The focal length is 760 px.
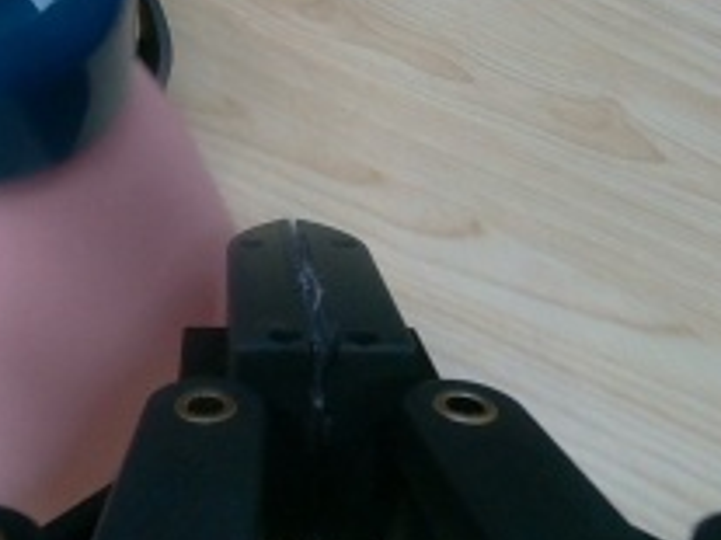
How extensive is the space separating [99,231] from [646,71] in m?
0.246

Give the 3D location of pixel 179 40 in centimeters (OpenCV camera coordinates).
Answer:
(-6.0, -7.6, 24.2)

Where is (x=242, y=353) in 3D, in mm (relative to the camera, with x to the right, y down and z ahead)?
(-13, 9, 79)

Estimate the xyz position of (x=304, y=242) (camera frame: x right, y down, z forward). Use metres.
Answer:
(-0.009, -0.004, 0.115)

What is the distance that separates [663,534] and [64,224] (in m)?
0.170

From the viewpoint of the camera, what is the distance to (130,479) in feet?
0.199

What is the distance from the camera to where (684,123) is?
0.287 metres

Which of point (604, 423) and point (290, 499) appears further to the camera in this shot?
point (604, 423)

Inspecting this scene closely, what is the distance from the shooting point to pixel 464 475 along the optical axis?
0.217ft

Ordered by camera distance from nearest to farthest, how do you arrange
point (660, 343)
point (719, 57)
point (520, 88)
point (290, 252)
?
point (290, 252), point (660, 343), point (520, 88), point (719, 57)

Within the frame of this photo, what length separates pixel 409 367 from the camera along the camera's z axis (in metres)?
0.083

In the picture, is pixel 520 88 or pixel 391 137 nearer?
pixel 391 137

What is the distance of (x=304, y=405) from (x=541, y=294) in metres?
0.161

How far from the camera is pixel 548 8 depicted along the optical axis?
0.300 meters

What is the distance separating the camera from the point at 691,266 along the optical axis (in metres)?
0.253

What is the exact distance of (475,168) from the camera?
24.9 cm

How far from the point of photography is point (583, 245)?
0.245 m

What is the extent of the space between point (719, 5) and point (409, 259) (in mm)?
194

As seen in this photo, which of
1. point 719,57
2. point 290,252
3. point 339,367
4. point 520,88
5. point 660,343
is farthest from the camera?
point 719,57

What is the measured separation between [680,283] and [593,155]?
0.049 meters

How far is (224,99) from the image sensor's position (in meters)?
0.235

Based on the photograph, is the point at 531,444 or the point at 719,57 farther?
the point at 719,57

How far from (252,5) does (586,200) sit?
12.8cm
